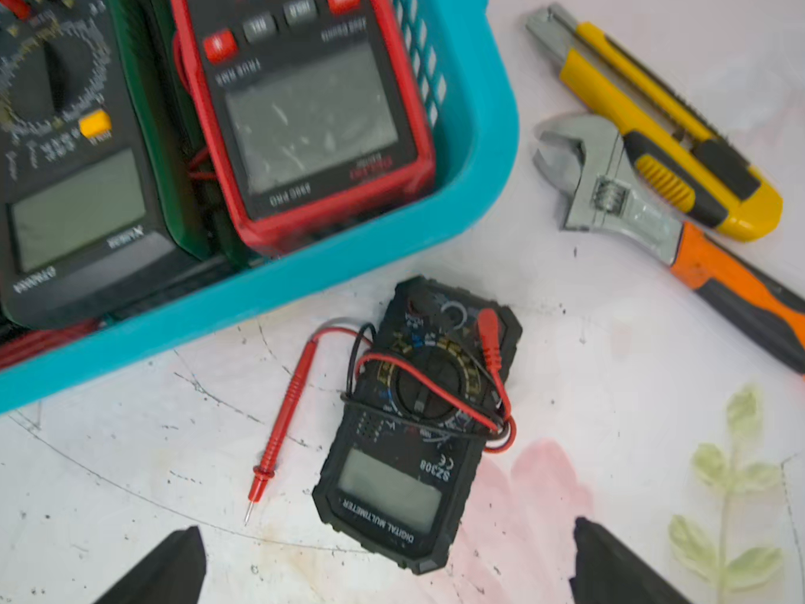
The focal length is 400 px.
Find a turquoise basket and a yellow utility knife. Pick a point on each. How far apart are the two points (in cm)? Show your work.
Turquoise basket: pixel (447, 3), depth: about 12.8 cm
Yellow utility knife: pixel (687, 161), depth: about 19.9 cm
Gap in the image plane: about 13.4 cm
Depth gap = 19.9 - 12.8 = 7.1 cm
Distance = sqrt(gap in the image plane^2 + depth gap^2) = sqrt(13.4^2 + 7.1^2) = 15.2 cm
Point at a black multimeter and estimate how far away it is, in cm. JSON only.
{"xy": [396, 476], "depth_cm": 17.9}
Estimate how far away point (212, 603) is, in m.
0.228
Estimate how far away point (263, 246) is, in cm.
15.0
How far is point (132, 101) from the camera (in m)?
0.178
